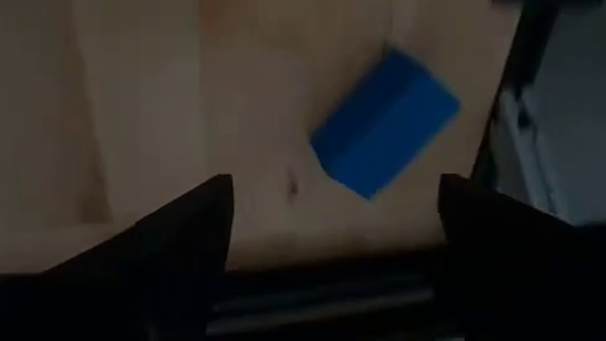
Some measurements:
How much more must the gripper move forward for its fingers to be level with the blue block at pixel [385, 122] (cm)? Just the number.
7.8
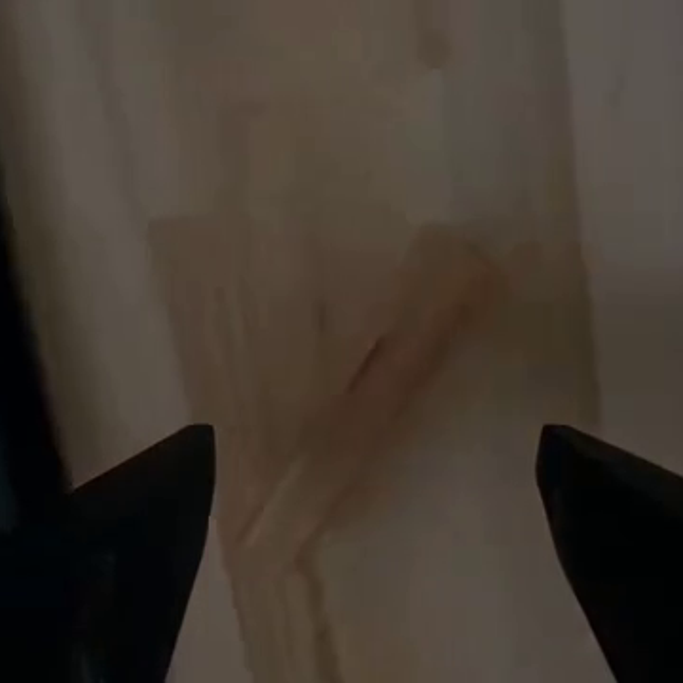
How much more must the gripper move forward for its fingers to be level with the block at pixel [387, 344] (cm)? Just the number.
3.2
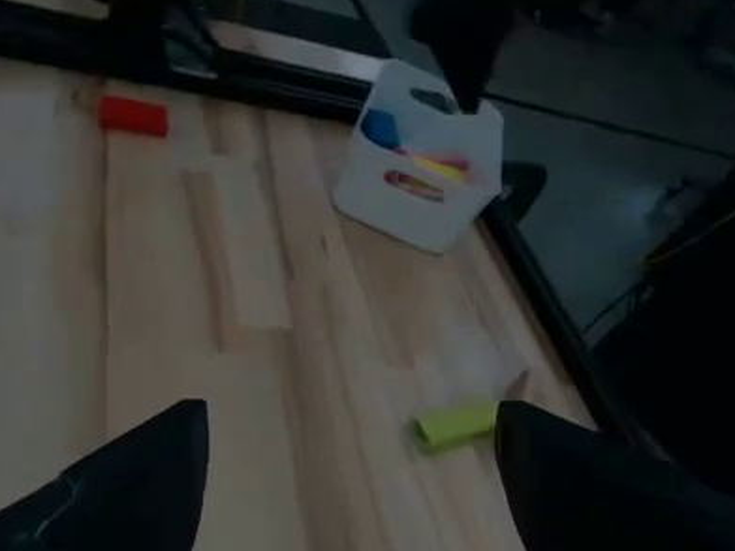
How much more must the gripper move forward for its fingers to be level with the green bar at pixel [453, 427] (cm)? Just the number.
28.0
